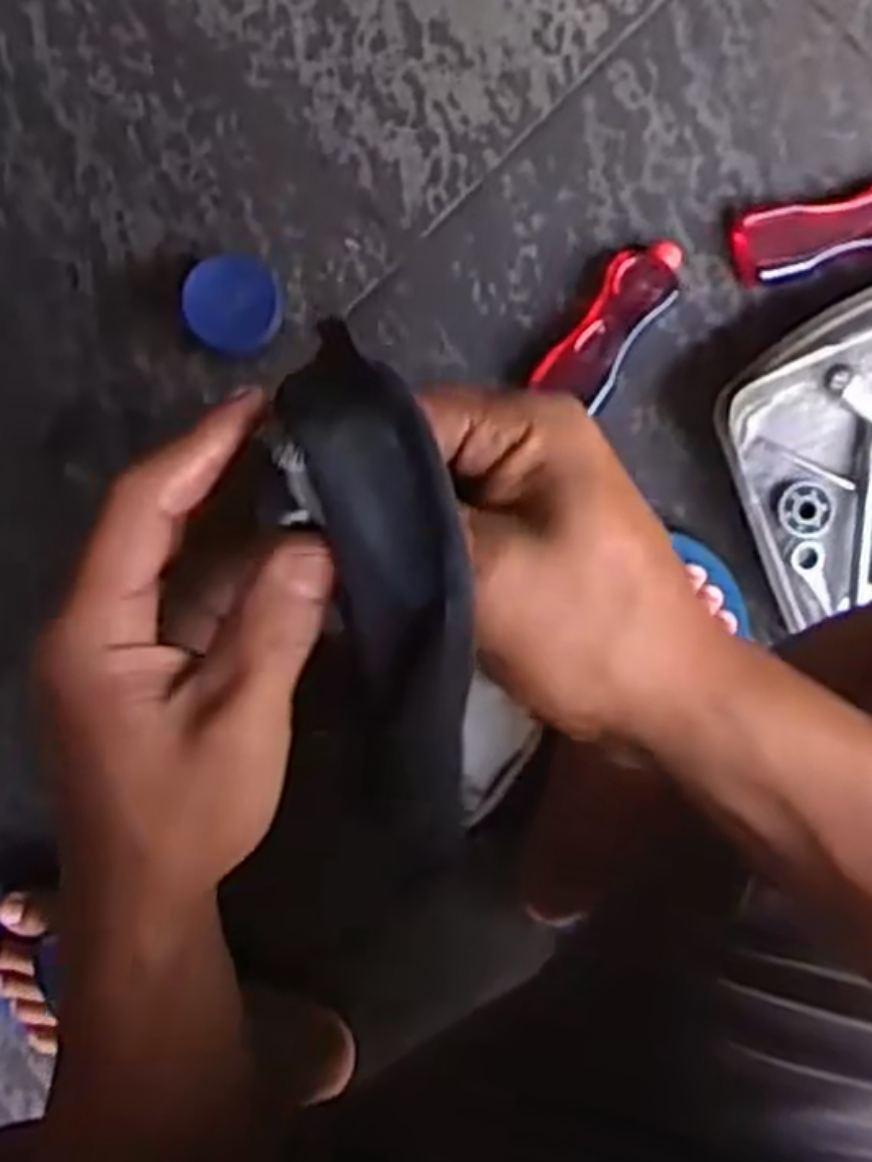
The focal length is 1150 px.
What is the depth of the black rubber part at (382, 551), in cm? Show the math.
Endpoints: (311, 358), (462, 835)
Real size ≈ 14.0 cm
Size in pixels = √((462 − 311)² + (835 − 358)²) = 500 px
Distance from the camera = focal length × real size ÷ size in pixels = 1150 × 14.0 ÷ 500 = 32.2 cm
